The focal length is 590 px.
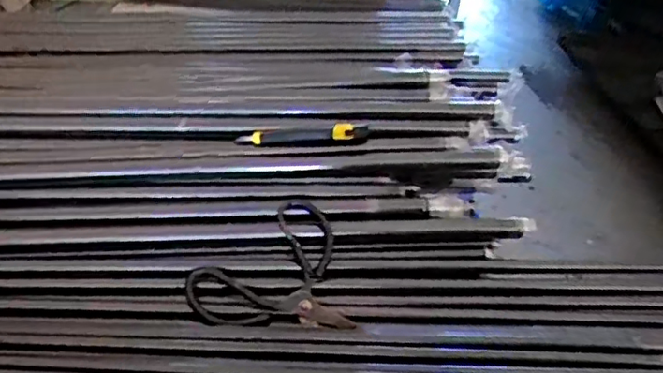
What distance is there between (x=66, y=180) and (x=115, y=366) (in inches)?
10.37

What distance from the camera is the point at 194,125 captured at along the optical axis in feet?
2.367

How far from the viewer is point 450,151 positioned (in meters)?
0.734

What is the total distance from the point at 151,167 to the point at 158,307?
17.3 centimetres

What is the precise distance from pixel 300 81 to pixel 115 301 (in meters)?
0.375

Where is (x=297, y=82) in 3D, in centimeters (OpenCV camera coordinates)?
(-4.6, -14.1, 80.4)

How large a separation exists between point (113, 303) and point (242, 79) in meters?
0.352

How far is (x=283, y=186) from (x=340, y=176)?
69mm

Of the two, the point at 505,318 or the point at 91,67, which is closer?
the point at 505,318

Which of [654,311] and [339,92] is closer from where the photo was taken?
[654,311]

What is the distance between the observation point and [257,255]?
63.5cm

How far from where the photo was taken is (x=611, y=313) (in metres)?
0.642

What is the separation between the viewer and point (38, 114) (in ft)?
2.354

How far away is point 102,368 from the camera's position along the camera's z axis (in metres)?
0.511

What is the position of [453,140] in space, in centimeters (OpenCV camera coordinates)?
(15.4, -5.8, 75.0)

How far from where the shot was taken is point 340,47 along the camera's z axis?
973 millimetres

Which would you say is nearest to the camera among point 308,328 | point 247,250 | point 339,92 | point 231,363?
point 231,363

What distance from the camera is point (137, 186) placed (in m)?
0.679

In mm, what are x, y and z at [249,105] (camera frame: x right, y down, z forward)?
(-105, -103, 760)

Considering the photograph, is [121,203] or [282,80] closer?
[121,203]

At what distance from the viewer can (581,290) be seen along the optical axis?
25.72 inches

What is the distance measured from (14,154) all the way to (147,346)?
1.023ft

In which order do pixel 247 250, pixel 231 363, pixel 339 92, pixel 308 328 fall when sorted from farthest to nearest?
pixel 339 92
pixel 247 250
pixel 308 328
pixel 231 363
